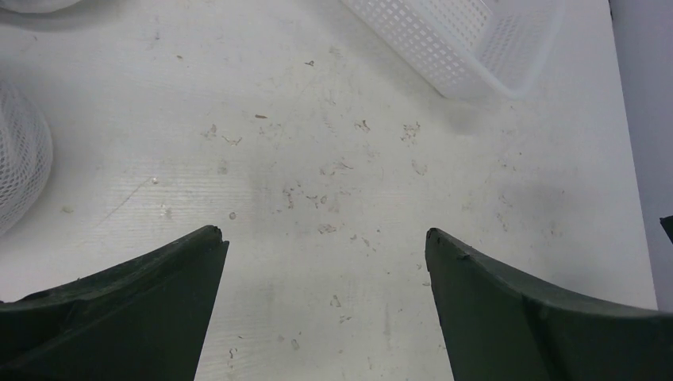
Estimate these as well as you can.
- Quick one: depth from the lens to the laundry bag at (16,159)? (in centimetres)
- about 25 cm
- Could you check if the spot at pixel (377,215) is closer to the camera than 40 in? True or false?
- true
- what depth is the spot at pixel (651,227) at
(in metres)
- about 0.65 m
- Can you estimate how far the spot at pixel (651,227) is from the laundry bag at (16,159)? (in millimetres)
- about 932 mm
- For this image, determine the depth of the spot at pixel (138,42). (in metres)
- about 0.33 m
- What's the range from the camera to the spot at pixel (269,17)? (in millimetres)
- about 389 mm
